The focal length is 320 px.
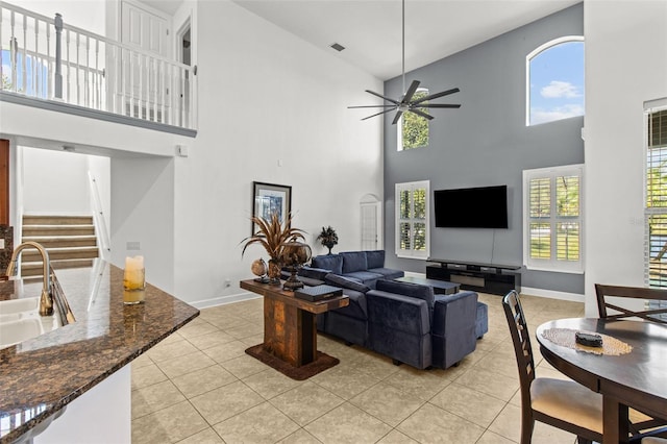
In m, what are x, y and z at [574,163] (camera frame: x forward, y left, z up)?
(5.74, -4.29, 1.05)

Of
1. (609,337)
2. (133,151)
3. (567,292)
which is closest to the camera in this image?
(609,337)

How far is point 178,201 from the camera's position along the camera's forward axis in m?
5.02

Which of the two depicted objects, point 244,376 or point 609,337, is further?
point 244,376

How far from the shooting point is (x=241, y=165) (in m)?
5.81

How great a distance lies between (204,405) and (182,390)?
36cm

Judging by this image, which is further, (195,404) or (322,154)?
(322,154)

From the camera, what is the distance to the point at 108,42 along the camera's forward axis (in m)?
4.39

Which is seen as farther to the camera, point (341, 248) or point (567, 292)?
point (341, 248)

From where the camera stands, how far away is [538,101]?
6250 millimetres

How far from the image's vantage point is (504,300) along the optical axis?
5.89 feet

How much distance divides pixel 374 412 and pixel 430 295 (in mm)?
1134

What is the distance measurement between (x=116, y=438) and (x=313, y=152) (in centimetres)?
629

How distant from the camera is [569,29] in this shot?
5.83 m

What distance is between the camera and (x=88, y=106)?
4176 mm

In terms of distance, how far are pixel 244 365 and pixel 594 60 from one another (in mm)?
4721

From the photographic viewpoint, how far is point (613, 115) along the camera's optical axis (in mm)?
3211

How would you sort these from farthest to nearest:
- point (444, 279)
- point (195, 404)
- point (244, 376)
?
point (444, 279) → point (244, 376) → point (195, 404)

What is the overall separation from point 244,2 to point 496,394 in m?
6.80

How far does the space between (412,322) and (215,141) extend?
14.3ft

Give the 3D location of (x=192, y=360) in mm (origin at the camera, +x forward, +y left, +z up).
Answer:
(3336, 1460, -1428)

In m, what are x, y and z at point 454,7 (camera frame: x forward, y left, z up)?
(5.82, -2.19, 3.86)

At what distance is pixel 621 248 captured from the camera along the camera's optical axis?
317cm
